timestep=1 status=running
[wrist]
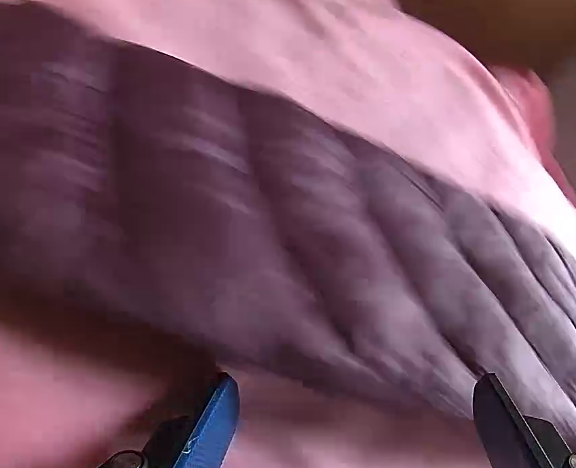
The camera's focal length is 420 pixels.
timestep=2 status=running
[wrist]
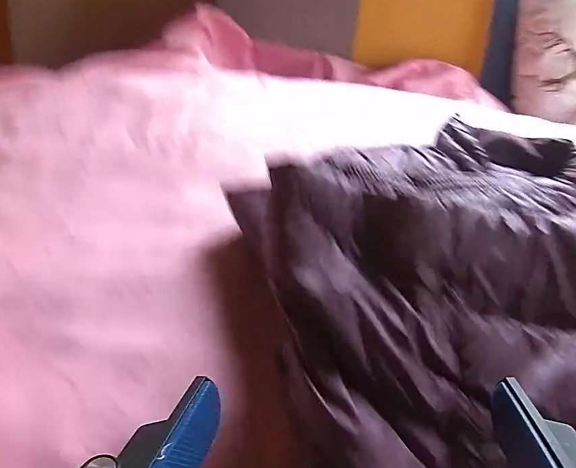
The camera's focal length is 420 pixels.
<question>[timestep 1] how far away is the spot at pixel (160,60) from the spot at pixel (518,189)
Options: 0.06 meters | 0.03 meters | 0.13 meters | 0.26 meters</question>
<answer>0.26 meters</answer>
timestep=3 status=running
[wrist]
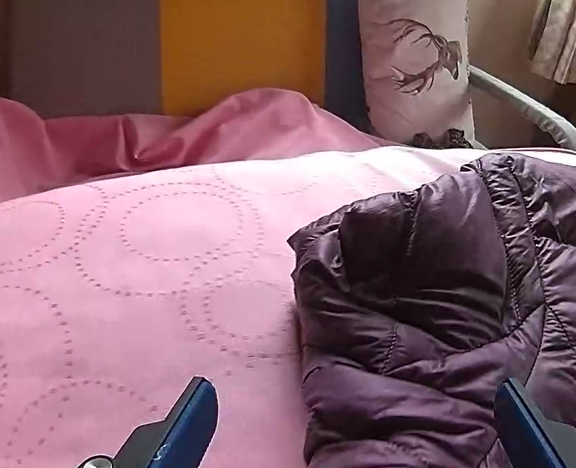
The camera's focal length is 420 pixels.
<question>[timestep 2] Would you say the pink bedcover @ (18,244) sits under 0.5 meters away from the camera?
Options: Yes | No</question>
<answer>Yes</answer>
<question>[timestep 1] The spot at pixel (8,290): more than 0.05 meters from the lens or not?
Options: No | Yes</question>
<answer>Yes</answer>
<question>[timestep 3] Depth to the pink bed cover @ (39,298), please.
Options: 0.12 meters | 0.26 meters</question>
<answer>0.26 meters</answer>
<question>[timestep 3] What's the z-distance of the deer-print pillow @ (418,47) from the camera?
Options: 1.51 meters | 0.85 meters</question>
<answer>0.85 meters</answer>
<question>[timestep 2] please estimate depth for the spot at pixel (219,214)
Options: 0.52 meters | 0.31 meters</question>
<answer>0.31 meters</answer>
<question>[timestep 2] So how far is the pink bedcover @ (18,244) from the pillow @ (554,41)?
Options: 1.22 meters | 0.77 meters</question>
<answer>1.22 meters</answer>
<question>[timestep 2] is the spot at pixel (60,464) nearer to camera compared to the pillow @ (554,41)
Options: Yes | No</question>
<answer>Yes</answer>
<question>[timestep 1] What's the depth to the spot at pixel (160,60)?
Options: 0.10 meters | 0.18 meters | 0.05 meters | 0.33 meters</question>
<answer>0.18 meters</answer>
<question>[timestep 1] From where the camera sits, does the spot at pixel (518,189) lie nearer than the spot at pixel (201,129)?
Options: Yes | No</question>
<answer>No</answer>
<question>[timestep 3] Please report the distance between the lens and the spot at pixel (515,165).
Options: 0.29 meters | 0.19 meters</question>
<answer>0.19 meters</answer>
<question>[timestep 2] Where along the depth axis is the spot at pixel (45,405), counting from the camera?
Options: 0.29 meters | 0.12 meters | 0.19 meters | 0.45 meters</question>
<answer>0.19 meters</answer>
